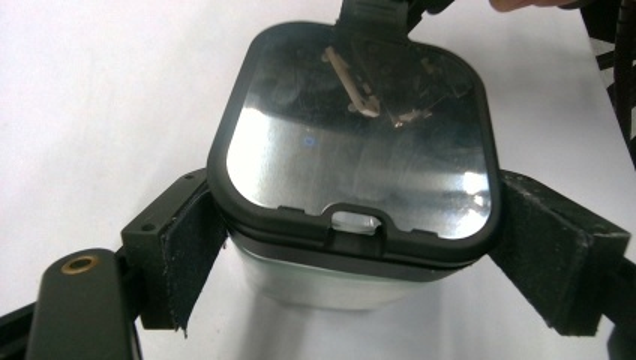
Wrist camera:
1. please estimate depth for the surface at column 387, row 147
8.5 cm
2. Is the distance from the camera to the surface at column 213, row 341 smaller than the distance from the camera to the surface at column 383, row 155?
nope
3. I'm wondering how far the surface at column 338, row 215 is from the surface at column 267, row 339.
9.1 cm
4. Depth reading at the surface at column 338, row 215?
7.7 cm
